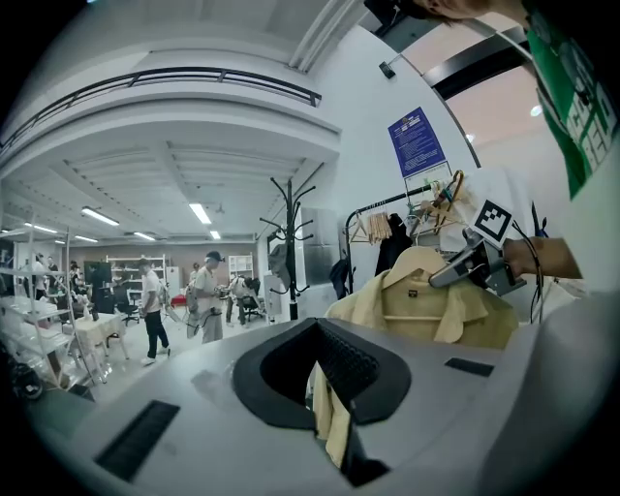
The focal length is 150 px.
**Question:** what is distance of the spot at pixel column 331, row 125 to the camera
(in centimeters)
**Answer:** Approximately 130.1 centimeters

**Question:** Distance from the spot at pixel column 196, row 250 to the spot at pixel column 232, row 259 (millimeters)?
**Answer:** Approximately 1348 millimeters

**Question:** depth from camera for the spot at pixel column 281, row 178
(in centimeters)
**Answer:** Approximately 233.5 centimeters

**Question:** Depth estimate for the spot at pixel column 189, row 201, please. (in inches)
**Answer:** Approximately 86.1 inches

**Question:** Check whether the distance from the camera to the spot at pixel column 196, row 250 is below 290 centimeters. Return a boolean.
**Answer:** False

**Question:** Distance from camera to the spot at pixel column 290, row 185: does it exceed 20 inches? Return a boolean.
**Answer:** True

